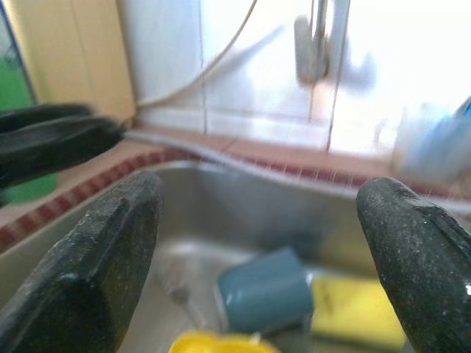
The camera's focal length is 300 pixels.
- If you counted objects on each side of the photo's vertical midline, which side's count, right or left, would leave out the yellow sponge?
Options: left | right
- left
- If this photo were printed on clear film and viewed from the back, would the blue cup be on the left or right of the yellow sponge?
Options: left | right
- right
